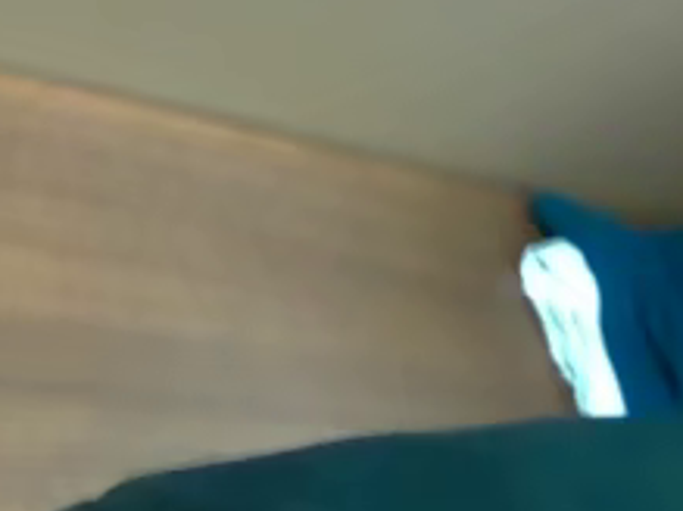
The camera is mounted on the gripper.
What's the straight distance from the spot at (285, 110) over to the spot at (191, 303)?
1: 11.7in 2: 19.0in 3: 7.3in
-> 3
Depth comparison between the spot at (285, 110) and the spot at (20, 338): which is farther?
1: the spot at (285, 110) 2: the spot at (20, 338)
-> 1
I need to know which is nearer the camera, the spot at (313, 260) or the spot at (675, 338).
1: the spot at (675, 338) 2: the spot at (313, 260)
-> 2
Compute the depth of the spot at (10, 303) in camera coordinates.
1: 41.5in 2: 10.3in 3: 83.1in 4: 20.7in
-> 4
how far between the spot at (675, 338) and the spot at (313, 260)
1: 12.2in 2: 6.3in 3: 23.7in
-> 1
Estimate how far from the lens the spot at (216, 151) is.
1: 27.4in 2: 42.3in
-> 1
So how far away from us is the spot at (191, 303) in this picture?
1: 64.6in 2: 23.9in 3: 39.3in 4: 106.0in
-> 2
